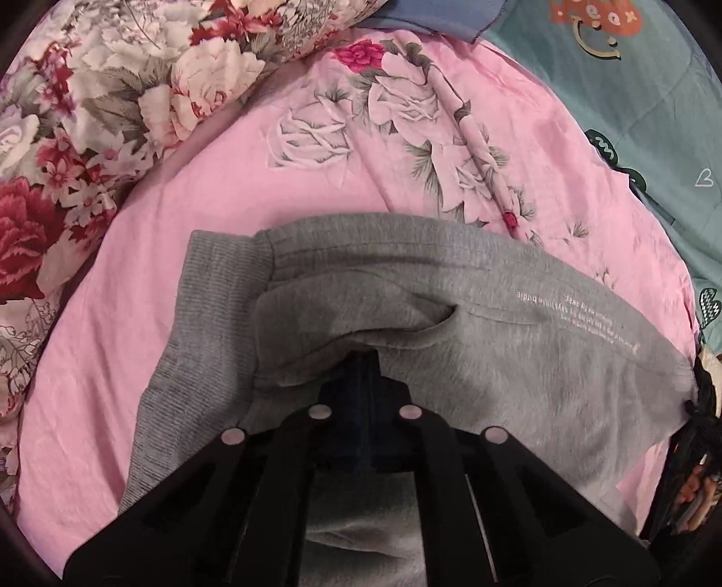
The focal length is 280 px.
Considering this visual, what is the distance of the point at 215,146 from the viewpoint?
141 mm

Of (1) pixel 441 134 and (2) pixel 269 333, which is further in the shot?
(1) pixel 441 134

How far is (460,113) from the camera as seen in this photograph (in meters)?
0.177

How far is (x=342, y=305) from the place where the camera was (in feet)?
0.371

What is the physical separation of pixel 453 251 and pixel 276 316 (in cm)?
8.7

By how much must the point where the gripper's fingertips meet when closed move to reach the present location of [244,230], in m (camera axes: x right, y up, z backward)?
(-0.059, 0.064, -0.001)

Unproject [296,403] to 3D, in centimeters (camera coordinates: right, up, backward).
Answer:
(-2.8, -5.0, -11.1)

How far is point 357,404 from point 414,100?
0.710 feet

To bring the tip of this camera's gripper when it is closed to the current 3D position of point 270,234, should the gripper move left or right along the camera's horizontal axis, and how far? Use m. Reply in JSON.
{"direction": "left", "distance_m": 0.042}

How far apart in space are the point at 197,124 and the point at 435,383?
20.5cm

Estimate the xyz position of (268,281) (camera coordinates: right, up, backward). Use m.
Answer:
(-0.043, 0.003, -0.125)

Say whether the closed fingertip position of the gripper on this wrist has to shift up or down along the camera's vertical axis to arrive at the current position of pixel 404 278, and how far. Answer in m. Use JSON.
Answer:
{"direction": "up", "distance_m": 0.039}

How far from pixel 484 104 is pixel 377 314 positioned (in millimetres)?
234

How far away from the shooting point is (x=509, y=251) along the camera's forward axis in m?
0.137

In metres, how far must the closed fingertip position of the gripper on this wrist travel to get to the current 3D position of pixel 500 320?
0.078

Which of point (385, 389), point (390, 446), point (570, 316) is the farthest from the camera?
point (570, 316)

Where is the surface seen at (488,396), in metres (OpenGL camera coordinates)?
(0.069, -0.058, -0.130)

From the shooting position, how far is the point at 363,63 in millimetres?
184

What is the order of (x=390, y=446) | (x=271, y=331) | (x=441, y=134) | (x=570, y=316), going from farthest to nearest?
(x=441, y=134)
(x=570, y=316)
(x=271, y=331)
(x=390, y=446)

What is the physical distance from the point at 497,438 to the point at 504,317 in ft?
0.284

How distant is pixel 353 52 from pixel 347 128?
0.115 m

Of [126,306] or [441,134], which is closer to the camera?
[126,306]

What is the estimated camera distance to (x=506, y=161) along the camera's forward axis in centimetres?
19.0

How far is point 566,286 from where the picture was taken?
0.481ft

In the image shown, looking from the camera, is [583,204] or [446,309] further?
[583,204]

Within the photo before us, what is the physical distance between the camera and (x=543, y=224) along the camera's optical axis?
184 mm

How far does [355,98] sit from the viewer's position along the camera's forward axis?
169 mm
